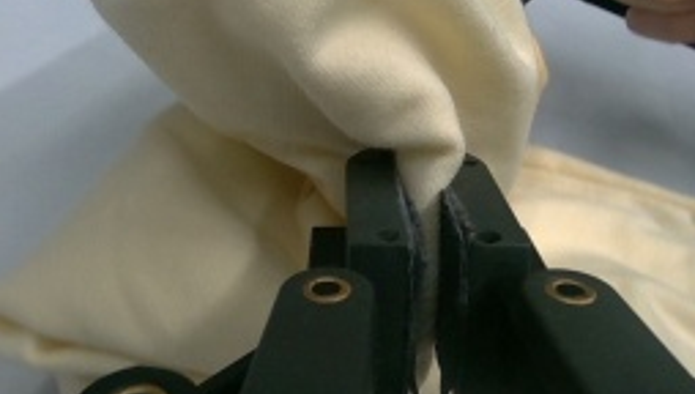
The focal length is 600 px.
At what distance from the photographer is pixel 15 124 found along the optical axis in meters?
0.19

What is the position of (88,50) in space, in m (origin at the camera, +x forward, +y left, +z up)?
(0.222, 0.098, 0.055)

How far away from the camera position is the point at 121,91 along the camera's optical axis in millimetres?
212

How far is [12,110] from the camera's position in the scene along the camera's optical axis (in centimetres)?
19.2

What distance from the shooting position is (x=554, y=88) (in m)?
0.30

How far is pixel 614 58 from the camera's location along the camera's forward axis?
34.6cm

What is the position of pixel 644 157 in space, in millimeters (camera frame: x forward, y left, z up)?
(279, -142, 19)

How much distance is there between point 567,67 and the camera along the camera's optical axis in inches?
12.68

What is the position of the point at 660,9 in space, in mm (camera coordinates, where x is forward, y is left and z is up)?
(228, -125, 75)

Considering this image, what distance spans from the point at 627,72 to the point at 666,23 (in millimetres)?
108

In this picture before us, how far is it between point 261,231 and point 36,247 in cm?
6.9

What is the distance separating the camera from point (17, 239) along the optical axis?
16.3 centimetres

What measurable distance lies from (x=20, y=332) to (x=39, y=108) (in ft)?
0.34

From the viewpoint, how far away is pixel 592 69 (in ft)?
1.08

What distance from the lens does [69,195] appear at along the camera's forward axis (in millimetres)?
176

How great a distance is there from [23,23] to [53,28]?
11 mm

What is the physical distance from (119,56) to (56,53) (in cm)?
2.2
